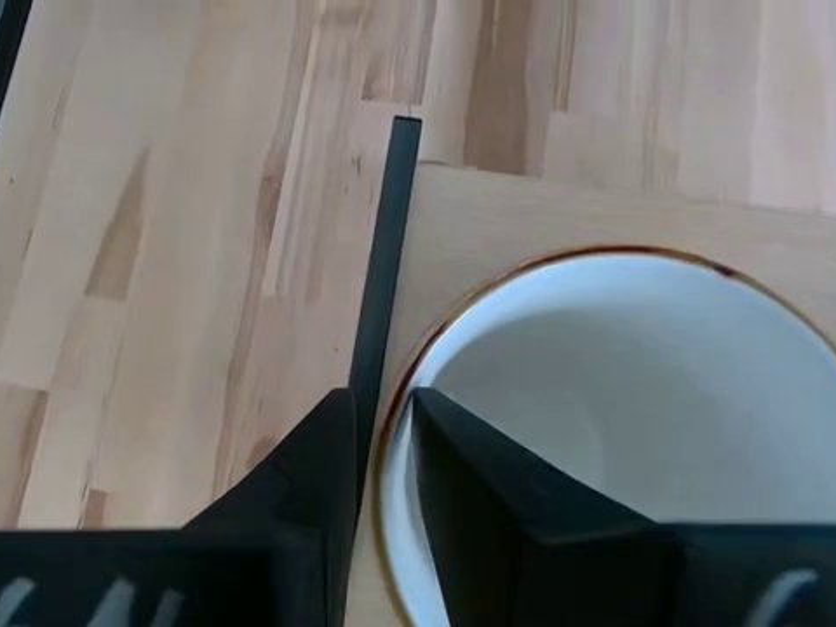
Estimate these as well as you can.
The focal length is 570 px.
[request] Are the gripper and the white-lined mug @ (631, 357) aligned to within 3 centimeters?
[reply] nope
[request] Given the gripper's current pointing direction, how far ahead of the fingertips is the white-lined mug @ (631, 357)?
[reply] About 2.6 centimeters along the axis.
